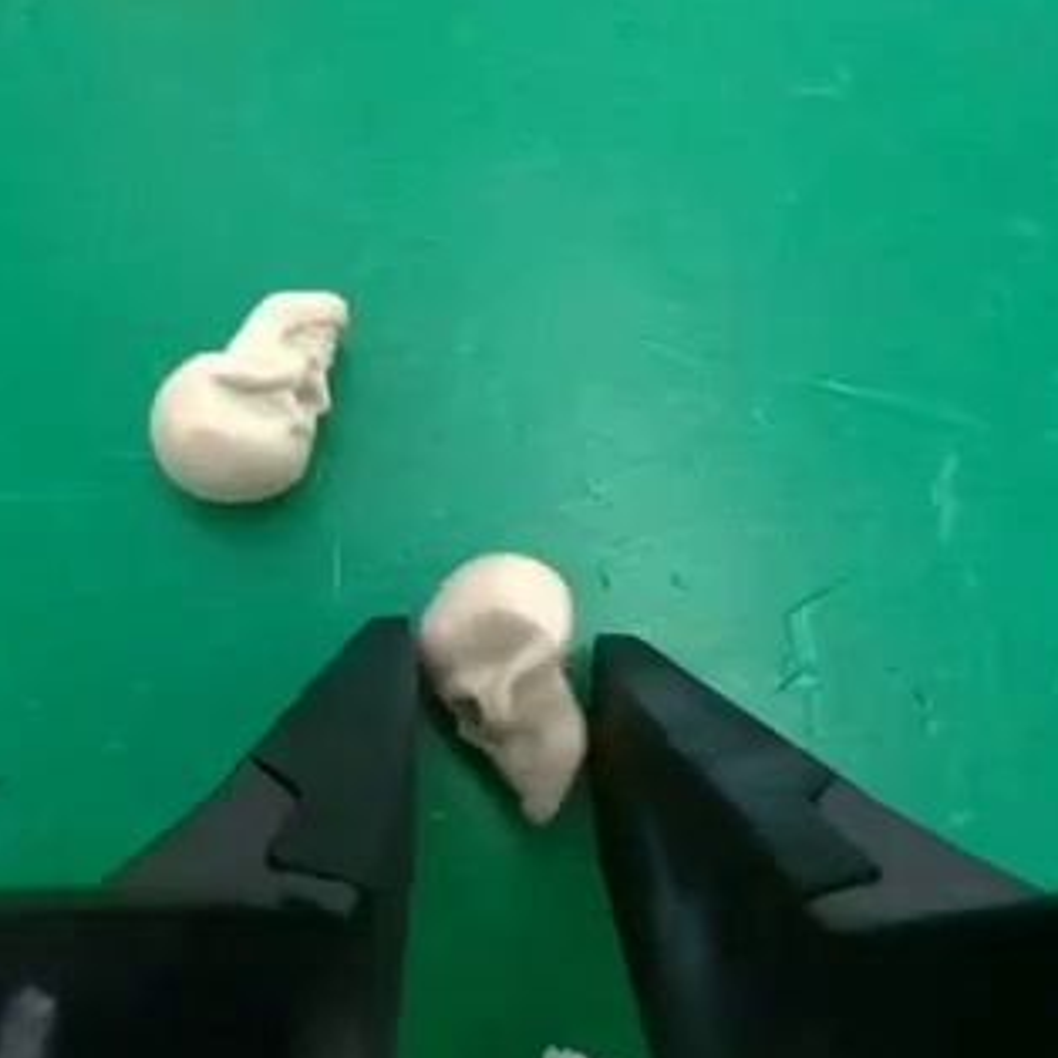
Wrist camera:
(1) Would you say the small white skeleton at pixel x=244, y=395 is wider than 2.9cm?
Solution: no
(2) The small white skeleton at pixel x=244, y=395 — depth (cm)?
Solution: about 10.9cm
